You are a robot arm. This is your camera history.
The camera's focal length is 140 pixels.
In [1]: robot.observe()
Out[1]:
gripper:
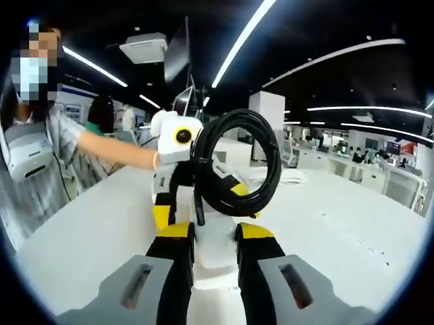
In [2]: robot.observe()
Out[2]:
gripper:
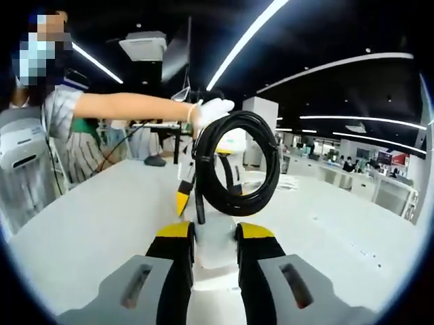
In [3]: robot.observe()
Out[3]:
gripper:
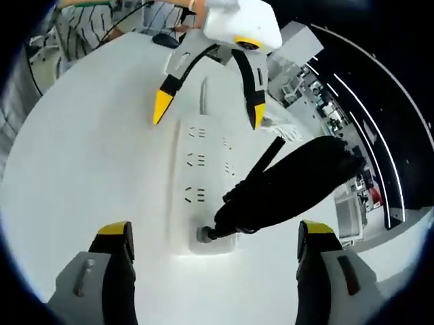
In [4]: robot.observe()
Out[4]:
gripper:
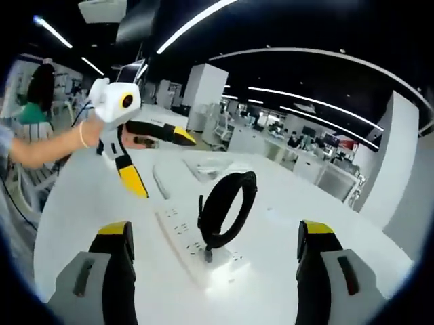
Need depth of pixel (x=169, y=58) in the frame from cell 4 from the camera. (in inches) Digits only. 158.8
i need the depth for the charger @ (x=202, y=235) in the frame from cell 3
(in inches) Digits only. 5.7
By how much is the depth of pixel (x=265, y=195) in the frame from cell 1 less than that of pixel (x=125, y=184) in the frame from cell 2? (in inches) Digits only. 7.8
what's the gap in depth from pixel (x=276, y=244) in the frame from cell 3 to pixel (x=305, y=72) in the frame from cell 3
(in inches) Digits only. 134.8
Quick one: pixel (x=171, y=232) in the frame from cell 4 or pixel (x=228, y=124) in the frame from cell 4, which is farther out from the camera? pixel (x=228, y=124) in the frame from cell 4
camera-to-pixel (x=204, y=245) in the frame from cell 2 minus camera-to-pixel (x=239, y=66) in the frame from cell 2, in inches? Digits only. -114.6
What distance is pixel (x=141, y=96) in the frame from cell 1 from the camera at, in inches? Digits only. 202.6
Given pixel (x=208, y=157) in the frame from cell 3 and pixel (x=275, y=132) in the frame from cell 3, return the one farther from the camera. pixel (x=275, y=132) in the frame from cell 3
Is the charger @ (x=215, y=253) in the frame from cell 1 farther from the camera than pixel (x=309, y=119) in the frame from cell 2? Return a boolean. False
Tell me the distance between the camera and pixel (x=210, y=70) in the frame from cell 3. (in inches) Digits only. 15.5
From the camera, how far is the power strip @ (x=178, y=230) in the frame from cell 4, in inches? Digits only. 8.9
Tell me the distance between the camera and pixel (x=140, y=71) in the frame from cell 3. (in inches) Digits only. 9.0
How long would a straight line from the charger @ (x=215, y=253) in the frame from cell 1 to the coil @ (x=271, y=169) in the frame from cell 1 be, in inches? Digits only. 4.0
